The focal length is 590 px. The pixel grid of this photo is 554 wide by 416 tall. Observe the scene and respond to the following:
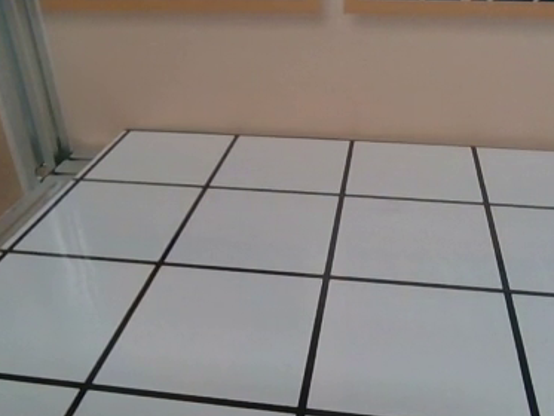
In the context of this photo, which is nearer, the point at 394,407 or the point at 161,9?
the point at 394,407

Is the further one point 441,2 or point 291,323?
point 441,2

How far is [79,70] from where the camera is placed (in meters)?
0.525

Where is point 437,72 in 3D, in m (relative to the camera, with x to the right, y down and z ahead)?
(0.128, -0.107, 0.472)

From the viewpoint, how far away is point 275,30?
48.1 centimetres

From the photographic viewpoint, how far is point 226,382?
0.264m

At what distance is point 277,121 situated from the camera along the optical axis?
0.515 meters

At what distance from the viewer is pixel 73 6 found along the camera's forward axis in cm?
49.9

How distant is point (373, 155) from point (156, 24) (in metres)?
0.206

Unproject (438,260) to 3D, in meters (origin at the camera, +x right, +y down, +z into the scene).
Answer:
(0.096, 0.031, 0.344)

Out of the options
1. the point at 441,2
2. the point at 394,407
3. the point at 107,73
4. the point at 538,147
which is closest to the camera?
the point at 394,407

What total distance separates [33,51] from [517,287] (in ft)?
1.393

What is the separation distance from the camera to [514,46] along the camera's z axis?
454 millimetres

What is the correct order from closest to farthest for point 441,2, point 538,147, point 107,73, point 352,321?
point 352,321 → point 441,2 → point 538,147 → point 107,73

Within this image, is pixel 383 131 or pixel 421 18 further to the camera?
pixel 383 131

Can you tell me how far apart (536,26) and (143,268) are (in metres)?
0.336

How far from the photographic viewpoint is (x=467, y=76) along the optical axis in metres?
0.470

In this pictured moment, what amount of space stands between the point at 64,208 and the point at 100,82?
156 mm

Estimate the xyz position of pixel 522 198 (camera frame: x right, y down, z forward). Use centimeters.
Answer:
(17.2, -0.7, 40.7)

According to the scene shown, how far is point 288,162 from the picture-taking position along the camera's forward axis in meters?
0.471

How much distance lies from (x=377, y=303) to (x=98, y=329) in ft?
0.481

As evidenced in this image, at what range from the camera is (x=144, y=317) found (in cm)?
30.7

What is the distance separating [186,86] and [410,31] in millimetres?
191
